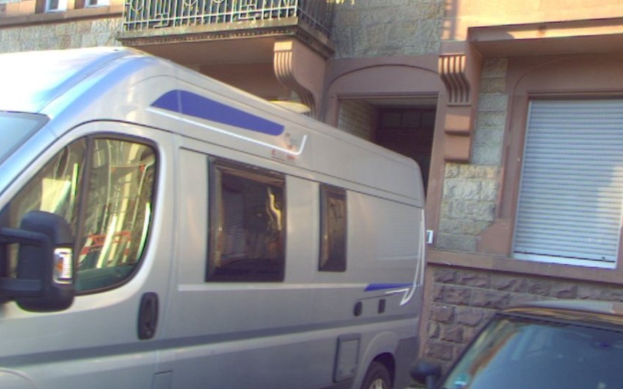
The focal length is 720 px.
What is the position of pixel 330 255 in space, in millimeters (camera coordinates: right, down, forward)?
(125, 409, 4983)

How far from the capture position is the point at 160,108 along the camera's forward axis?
3501 millimetres

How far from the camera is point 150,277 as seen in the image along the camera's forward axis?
3.33m

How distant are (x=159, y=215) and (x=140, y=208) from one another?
0.52 ft

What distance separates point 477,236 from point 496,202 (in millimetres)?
434

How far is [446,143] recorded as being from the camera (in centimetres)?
878

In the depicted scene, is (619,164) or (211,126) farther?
(619,164)

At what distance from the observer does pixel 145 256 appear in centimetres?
334

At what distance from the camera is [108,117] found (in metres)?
3.21

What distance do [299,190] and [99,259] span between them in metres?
1.44

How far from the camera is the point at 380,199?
19.1ft

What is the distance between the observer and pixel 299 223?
465cm

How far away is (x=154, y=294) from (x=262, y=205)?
145 cm

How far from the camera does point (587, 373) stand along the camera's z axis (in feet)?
13.3

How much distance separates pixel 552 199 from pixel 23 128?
6704 mm

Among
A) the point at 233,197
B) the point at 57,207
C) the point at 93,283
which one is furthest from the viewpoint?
the point at 233,197

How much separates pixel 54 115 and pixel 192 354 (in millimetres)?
1369

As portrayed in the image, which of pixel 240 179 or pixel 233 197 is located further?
pixel 233 197

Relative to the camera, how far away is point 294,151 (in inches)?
182

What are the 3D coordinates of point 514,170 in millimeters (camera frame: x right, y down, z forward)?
(2332, -260, 8504)

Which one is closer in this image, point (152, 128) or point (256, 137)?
point (152, 128)

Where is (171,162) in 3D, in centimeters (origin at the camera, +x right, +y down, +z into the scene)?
(-69, -15, 351)

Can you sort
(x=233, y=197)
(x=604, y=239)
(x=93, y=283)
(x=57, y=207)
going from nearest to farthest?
(x=93, y=283) < (x=57, y=207) < (x=233, y=197) < (x=604, y=239)
